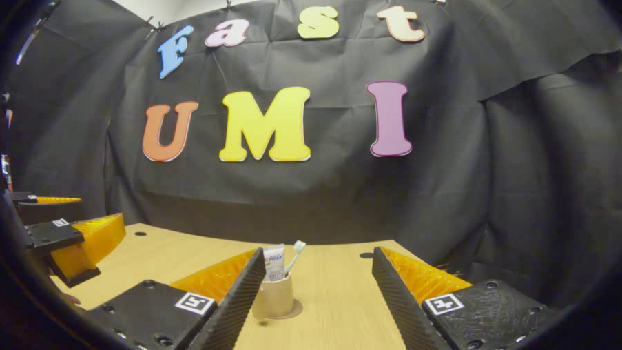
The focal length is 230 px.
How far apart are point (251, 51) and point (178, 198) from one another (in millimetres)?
849

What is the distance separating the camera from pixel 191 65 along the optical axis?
3.118ft

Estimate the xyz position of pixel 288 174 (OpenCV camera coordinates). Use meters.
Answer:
(-0.078, 0.000, 0.780)

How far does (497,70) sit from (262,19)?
1200 mm

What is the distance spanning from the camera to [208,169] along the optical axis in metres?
0.837

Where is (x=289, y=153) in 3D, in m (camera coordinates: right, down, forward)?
(-0.077, -0.088, 0.789)

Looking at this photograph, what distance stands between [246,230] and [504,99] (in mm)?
1092

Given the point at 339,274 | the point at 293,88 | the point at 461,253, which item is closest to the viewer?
the point at 339,274

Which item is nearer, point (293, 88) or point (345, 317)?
point (345, 317)

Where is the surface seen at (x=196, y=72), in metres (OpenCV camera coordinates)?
(-0.622, -0.592, 0.937)

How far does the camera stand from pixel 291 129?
2.625ft

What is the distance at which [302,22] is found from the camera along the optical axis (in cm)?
88.0

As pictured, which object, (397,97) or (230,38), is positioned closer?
(397,97)

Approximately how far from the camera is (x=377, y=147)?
72.4cm

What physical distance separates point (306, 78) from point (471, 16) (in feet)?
2.889

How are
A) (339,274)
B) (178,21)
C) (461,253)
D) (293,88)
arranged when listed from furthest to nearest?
(178,21), (293,88), (461,253), (339,274)

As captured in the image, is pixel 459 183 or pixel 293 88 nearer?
pixel 459 183

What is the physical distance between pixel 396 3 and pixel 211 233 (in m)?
1.591

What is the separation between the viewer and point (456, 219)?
25.38 inches

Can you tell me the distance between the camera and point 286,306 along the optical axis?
338 mm

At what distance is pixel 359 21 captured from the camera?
0.832 m

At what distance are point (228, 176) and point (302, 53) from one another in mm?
692

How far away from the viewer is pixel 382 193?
73.6 centimetres
